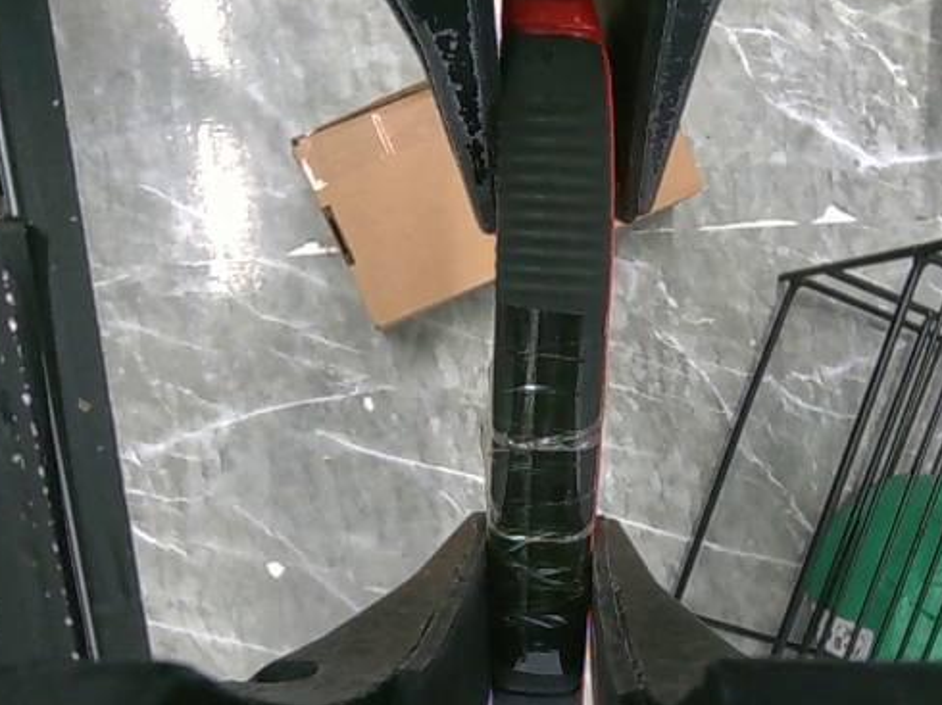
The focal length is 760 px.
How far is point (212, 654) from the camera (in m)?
0.423
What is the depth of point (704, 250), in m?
0.443
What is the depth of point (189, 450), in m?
0.408
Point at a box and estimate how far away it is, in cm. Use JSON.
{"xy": [383, 173], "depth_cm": 35.8}
